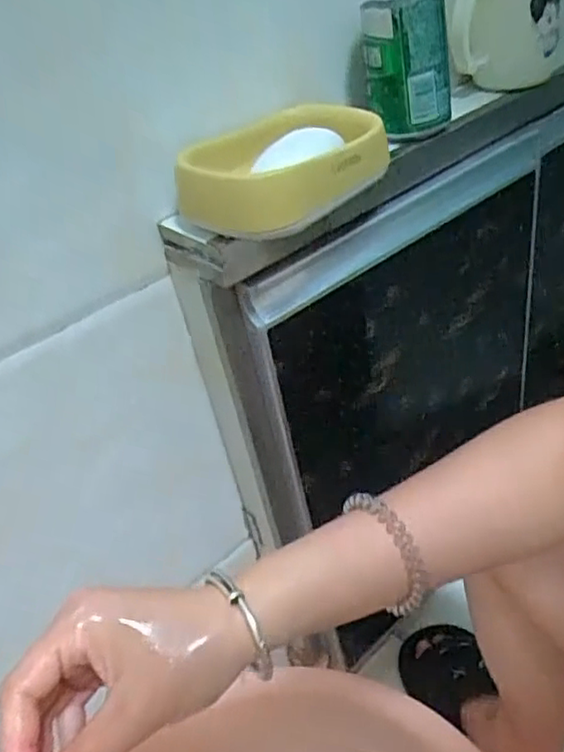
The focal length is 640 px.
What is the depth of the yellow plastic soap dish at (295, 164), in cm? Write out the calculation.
Endpoints: (179, 214), (386, 133)
True span ≈ 14.6 cm
Span in the image = √((386 - 179)² + (214 - 133)²) = 222 px
Depth = focal length × true span / span in the image = 640 × 14.6 / 222 = 42.1 cm
